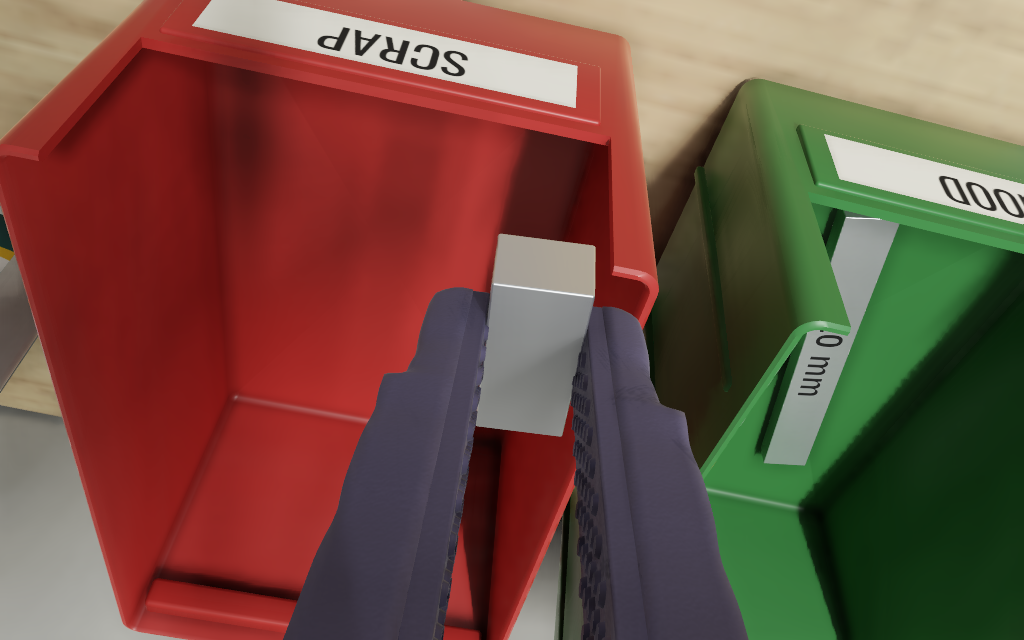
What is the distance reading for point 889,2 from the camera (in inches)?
10.55

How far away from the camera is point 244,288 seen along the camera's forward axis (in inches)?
14.65

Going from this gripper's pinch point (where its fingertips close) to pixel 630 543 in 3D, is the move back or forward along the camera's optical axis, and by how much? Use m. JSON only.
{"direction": "back", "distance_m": 0.068}

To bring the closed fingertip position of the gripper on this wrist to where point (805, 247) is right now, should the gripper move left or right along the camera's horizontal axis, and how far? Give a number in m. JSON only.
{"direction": "right", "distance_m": 0.071}

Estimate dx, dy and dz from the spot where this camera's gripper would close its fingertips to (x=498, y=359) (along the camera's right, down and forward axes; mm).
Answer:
(-6, 4, -9)

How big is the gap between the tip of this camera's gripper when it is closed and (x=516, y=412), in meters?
0.016

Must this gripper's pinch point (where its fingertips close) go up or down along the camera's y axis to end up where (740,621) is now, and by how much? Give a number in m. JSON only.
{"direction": "down", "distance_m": 0.029}

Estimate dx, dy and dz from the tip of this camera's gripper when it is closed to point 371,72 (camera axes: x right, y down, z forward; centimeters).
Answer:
(-4.2, -7.0, 6.0)

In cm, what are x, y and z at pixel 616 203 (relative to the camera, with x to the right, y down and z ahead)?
(2.6, -2.9, 20.8)

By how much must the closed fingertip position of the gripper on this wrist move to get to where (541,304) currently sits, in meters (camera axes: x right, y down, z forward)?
(0.001, -0.006, -0.020)

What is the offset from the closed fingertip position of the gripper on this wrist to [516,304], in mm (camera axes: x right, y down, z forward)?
(-3, -6, -19)

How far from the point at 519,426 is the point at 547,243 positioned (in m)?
0.040

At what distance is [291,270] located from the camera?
36.2 centimetres

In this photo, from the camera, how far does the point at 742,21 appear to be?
276mm

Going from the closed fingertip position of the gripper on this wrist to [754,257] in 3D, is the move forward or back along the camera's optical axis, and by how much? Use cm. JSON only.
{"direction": "forward", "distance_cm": 6.9}

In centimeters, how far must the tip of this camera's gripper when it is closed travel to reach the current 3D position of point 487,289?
19.4

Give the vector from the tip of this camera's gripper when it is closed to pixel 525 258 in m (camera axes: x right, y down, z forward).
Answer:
(-0.002, -0.014, -0.017)

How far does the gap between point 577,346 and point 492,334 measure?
0.016m

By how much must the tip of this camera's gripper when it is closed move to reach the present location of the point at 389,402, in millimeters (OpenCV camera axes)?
(-21, 9, -47)

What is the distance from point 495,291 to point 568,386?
27 millimetres
